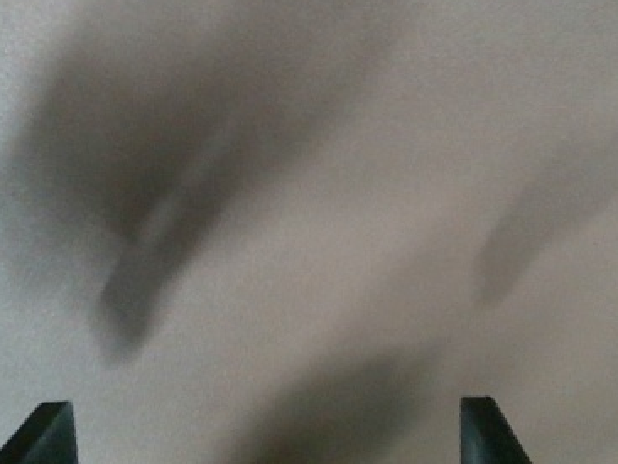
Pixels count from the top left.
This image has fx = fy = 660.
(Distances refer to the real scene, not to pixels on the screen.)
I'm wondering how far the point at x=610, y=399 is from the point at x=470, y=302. Approx. 2.7 in
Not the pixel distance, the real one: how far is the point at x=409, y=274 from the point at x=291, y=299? Approx. 1.2 in
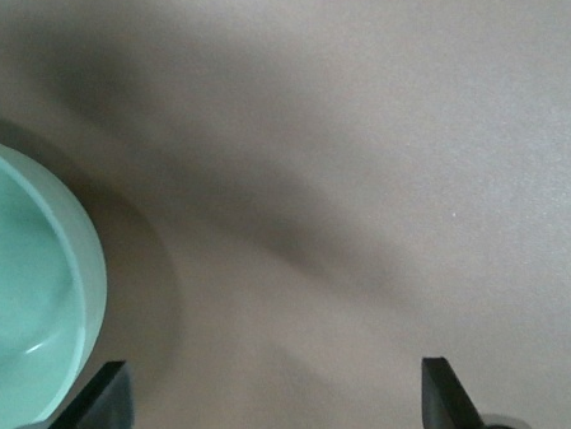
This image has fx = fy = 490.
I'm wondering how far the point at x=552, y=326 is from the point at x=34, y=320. Approx. 9.5 in
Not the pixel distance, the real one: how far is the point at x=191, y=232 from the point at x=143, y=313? Approx. 1.9 in
